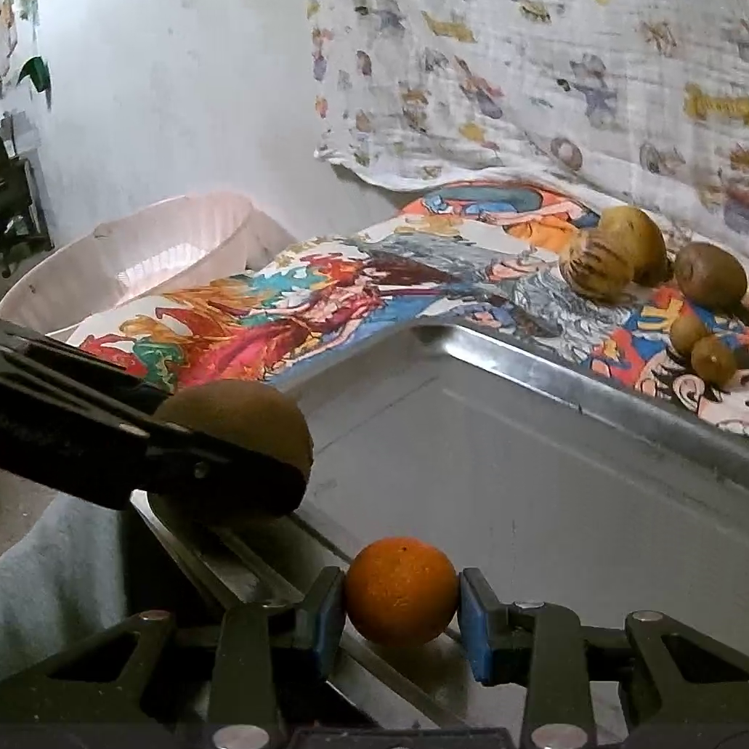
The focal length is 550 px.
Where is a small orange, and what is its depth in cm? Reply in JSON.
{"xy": [401, 590], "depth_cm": 13.1}
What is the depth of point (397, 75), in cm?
54.7
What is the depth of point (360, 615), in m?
0.133
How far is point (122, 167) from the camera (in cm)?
137.1
